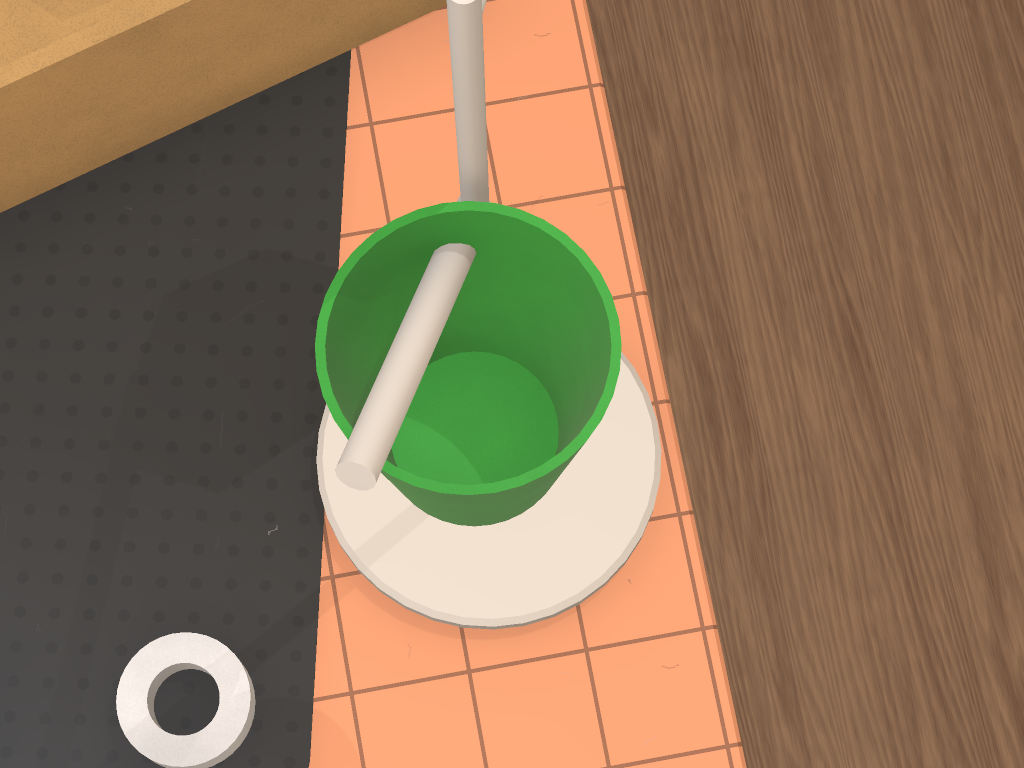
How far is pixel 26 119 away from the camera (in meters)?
0.993

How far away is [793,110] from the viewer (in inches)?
81.04

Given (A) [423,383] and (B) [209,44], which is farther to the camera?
(B) [209,44]

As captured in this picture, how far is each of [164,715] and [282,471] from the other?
122 millimetres

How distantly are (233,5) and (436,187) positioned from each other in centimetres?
14.1

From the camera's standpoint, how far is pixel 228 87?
3.486 ft

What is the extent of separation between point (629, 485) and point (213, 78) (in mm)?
271

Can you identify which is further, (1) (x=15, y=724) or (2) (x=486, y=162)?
(1) (x=15, y=724)

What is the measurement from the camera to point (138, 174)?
1073 millimetres

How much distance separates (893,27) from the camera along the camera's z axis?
6.824ft

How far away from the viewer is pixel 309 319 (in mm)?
1053

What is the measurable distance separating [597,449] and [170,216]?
23.3cm

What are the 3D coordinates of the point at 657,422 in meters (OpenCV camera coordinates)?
(0.067, 0.018, 1.028)

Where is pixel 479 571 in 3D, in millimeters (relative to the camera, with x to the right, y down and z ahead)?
(-15, 84, 1007)

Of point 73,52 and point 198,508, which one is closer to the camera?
point 73,52

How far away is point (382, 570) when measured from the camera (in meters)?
1.007

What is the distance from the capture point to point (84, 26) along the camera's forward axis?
1090 millimetres

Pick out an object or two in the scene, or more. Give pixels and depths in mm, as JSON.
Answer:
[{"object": "cup", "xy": [487, 360], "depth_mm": 761}]
